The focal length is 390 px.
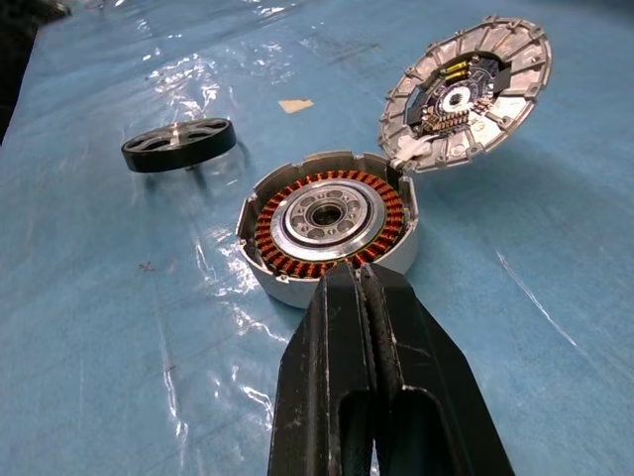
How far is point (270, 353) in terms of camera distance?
18.5 centimetres

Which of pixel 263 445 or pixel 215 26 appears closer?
pixel 263 445

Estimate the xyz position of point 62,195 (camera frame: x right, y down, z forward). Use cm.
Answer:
(-20.6, -3.8, 32.5)

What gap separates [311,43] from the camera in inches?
16.32

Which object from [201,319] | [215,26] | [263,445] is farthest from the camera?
[215,26]

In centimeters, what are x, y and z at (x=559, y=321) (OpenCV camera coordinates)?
(10.6, 3.4, 16.6)

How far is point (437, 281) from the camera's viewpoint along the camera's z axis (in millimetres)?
190

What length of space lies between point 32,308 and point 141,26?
517 millimetres

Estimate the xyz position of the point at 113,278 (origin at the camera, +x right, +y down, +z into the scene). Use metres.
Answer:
(-0.124, 0.023, 0.246)

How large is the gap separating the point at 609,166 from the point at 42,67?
0.695 metres

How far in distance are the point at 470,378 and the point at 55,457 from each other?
19.6 cm

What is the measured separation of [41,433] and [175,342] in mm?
73

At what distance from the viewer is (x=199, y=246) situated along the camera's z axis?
24.6 centimetres

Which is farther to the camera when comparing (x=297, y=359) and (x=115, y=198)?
(x=115, y=198)

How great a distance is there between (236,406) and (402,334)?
12.7cm

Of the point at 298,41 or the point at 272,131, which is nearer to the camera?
the point at 272,131

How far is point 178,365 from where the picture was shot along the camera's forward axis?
192mm

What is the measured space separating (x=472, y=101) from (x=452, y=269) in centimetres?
8.4

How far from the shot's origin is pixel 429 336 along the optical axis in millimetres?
69

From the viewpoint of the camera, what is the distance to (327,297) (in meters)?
0.078

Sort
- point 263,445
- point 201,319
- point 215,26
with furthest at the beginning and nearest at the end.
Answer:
1. point 215,26
2. point 201,319
3. point 263,445

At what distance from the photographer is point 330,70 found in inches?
14.38

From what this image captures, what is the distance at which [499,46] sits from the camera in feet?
0.631
